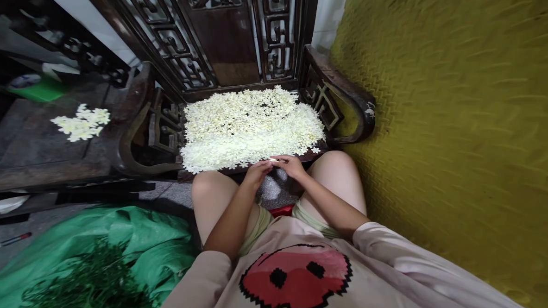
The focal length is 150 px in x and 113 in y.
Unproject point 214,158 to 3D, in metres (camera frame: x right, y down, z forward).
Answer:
(-0.210, 0.021, 0.519)

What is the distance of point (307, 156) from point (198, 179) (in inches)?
15.01

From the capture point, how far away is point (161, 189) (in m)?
0.867

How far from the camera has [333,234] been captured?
35.0 centimetres

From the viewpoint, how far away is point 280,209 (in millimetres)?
540

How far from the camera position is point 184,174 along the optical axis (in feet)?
1.778

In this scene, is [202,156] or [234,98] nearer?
[202,156]

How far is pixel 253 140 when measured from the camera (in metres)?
0.530

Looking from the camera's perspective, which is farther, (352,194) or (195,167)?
(195,167)

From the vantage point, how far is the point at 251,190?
38.9 centimetres

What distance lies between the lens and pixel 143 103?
1.373ft

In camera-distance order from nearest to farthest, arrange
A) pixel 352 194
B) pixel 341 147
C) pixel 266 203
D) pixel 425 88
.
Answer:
pixel 425 88, pixel 352 194, pixel 341 147, pixel 266 203

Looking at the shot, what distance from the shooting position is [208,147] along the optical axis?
0.494 meters

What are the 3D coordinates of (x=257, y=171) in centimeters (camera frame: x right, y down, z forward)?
(-4.7, 6.6, 41.2)

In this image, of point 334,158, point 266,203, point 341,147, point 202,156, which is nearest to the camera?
point 334,158

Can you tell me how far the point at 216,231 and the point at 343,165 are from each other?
382 millimetres

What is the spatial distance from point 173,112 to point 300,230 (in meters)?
0.684

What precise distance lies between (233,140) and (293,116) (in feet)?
0.903

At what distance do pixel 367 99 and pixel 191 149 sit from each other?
562 millimetres

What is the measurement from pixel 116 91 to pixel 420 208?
904mm

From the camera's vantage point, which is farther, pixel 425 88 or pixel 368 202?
pixel 368 202

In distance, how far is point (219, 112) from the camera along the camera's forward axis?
62.1cm

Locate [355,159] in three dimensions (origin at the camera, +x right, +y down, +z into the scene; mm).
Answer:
(279, 22, 494)
